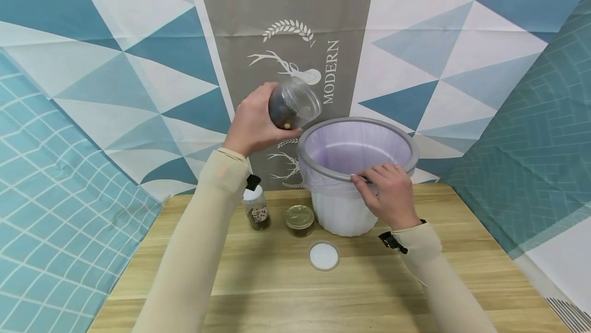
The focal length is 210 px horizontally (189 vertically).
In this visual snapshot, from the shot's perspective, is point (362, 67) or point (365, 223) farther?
point (365, 223)

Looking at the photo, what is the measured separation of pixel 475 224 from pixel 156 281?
0.772m

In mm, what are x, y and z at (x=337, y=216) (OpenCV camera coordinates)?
(92, 139, 531)

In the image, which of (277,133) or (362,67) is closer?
(277,133)

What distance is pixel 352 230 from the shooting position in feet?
1.875

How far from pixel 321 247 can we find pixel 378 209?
0.283 metres

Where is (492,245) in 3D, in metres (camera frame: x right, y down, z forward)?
(0.509, 0.235, 0.570)

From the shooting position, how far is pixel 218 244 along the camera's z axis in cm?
31.1

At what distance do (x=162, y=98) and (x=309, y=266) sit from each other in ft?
1.889

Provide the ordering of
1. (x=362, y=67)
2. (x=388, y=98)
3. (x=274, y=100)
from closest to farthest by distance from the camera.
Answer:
1. (x=274, y=100)
2. (x=362, y=67)
3. (x=388, y=98)

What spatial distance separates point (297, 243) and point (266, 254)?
0.293 feet

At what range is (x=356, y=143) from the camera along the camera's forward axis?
23.87 inches

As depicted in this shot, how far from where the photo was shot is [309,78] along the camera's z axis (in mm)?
479

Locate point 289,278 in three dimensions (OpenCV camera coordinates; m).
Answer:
(-0.028, 0.308, 0.528)

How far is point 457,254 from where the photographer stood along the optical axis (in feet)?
1.860

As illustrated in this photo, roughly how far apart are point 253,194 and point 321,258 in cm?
26.0

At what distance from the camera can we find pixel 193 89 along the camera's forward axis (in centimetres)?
47.9

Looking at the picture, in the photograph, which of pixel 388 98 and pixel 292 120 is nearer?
pixel 292 120

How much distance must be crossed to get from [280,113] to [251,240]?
431 mm

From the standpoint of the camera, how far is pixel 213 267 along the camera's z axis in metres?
0.301

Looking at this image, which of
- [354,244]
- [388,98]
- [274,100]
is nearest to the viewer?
[274,100]

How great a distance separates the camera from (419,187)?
29.91 inches

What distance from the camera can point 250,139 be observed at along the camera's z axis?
33.0 cm
